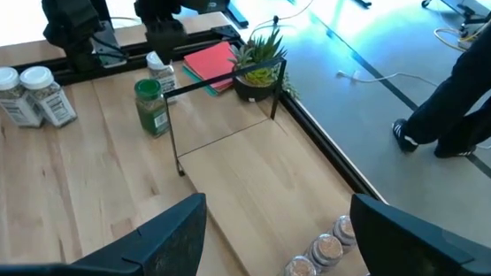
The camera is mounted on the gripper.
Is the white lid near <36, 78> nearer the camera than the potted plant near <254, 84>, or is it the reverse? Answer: Should be the white lid.
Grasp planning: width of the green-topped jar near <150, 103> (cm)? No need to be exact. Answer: roughly 5 cm
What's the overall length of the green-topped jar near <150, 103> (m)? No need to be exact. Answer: Roughly 0.11 m.
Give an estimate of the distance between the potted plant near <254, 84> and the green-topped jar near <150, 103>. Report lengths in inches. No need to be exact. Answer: 8 in or so.
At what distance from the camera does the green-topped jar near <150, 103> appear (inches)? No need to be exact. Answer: It's 19 in away.
